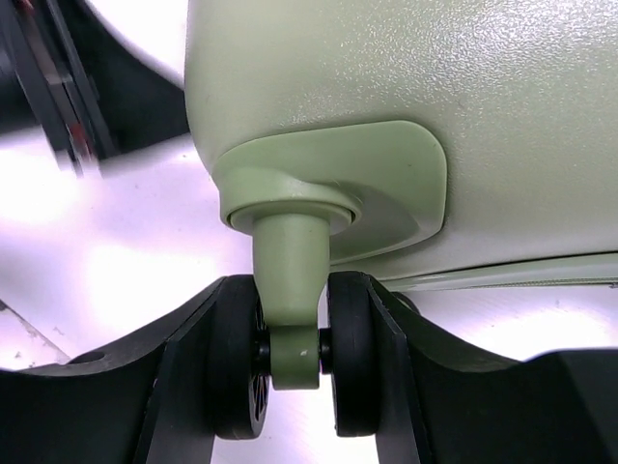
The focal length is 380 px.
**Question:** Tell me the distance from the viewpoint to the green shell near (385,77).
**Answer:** Approximately 9.3 centimeters.

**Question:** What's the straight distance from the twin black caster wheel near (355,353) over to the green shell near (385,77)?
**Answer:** Approximately 6.5 centimeters.

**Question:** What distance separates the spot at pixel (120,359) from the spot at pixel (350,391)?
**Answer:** Approximately 5.3 centimeters.

